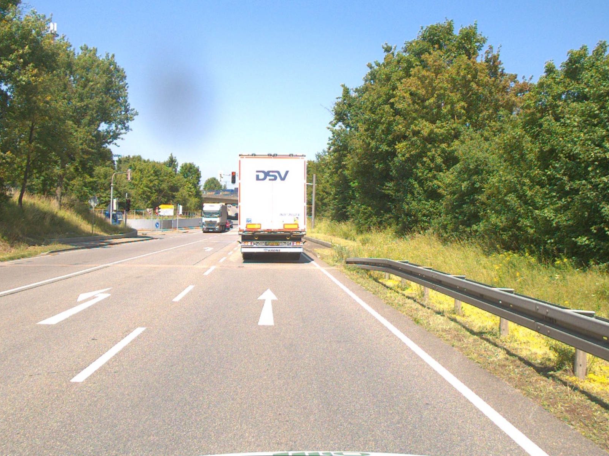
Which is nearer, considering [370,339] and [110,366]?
[110,366]

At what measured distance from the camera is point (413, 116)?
1155 inches

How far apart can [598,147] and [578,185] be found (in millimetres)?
861

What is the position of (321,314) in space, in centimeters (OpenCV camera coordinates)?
(28, 139, 1041)

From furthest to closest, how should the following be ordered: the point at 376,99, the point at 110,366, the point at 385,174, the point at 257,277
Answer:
the point at 376,99, the point at 385,174, the point at 257,277, the point at 110,366

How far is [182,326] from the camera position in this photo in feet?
29.0

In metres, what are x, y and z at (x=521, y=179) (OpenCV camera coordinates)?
(5.88, -1.27, 16.81)

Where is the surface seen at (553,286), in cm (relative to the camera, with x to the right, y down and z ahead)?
(509, 113, 1270)

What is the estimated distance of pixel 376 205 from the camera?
38491mm

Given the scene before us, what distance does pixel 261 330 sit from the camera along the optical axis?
872cm

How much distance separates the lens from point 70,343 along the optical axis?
7.54 metres

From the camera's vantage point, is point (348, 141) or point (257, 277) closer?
point (257, 277)

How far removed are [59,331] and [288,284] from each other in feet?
24.3

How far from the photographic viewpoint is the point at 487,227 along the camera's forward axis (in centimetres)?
1850

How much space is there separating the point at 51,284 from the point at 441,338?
395 inches

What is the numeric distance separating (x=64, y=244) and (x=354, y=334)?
92.4 ft

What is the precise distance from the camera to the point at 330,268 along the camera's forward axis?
20.4 meters

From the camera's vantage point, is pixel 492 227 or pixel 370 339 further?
pixel 492 227

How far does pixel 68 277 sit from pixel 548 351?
12820 millimetres

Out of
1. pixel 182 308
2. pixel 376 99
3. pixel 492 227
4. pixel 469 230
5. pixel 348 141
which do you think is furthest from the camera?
pixel 348 141

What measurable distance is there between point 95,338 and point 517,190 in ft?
42.4

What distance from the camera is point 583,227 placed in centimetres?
1339

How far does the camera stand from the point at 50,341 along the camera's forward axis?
7.63 meters
